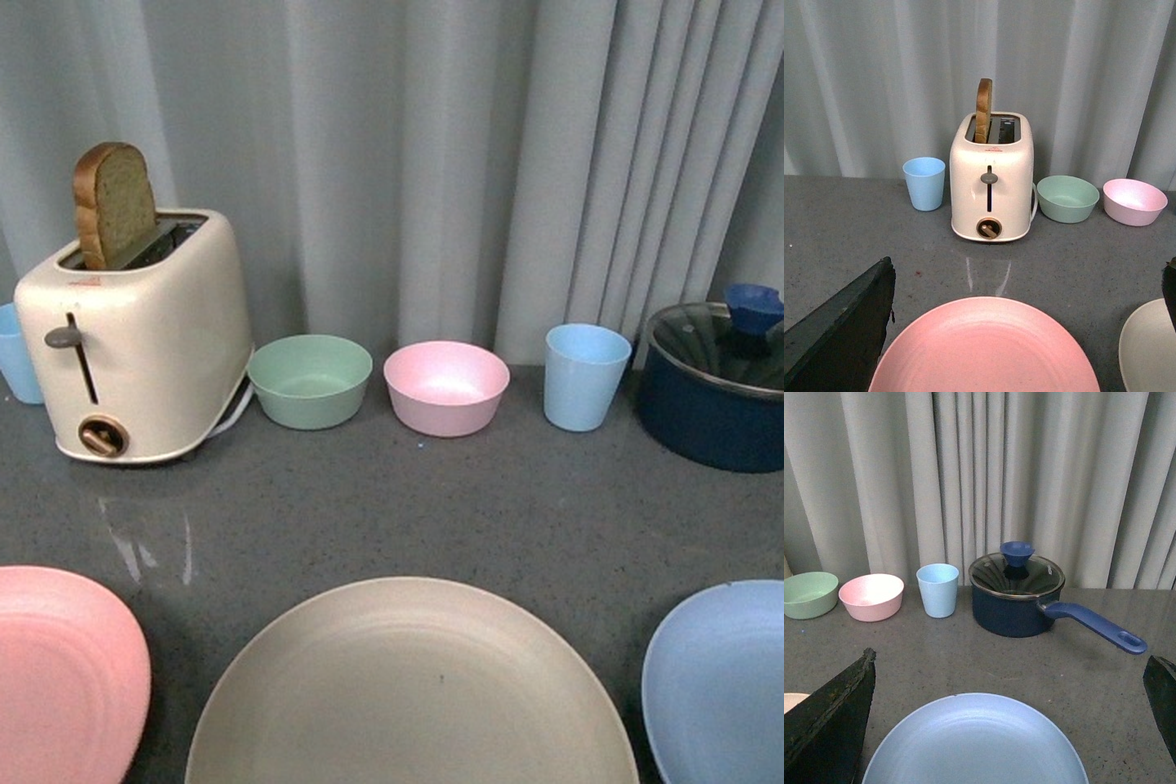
Prompt: Which way should you move, and how far in each direction, so you point directly at the pink plate at (983,347)? [cm]
Response: 2.6 centimetres to the left; 28.1 centimetres down.

Prompt: Report the distance the pink plate at (983,347) lies ahead of the fingertips along the gripper's heading. [cm]
Response: Approx. 17.5 centimetres.

